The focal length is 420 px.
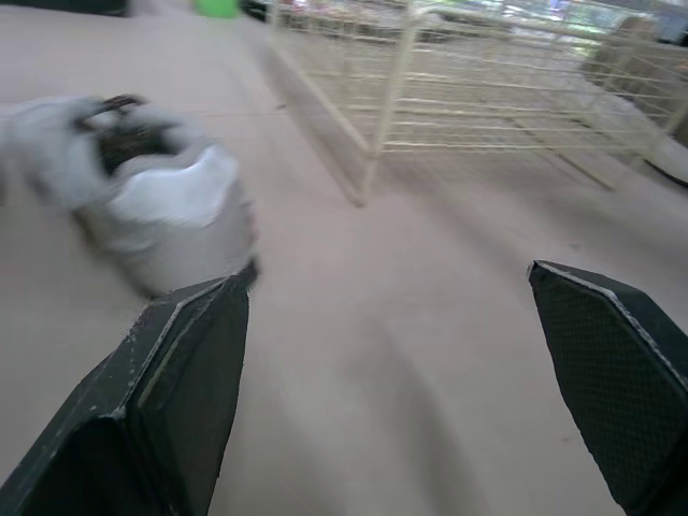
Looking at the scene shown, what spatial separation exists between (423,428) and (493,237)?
14.6 centimetres

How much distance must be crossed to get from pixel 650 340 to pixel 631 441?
0.054 ft

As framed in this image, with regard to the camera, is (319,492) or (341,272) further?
(341,272)

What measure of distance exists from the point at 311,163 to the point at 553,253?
0.528 ft

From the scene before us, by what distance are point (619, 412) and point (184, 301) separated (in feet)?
0.25

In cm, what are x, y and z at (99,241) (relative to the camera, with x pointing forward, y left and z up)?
(16.4, 9.6, 0.4)

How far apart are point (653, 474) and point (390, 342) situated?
4.56 inches

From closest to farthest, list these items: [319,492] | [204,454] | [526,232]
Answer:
1. [204,454]
2. [319,492]
3. [526,232]

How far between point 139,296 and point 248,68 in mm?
301

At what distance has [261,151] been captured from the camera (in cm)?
28.7

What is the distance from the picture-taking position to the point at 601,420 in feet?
0.24

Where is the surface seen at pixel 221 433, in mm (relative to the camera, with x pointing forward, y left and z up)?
(77, 23, -33)

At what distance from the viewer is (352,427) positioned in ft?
0.46

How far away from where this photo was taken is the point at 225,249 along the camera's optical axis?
0.17m

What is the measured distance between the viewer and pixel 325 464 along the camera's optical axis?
12.9cm

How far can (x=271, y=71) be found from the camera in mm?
405

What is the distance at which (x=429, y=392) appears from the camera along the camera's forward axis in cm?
15.7

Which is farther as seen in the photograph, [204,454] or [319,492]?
[319,492]

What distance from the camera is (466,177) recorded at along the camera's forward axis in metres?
0.32

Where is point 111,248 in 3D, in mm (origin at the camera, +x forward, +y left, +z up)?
(160, 89, 1)

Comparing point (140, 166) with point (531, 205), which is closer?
point (140, 166)

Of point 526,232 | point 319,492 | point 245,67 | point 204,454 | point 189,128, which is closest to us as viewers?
point 204,454

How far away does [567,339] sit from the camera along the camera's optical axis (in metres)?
0.09
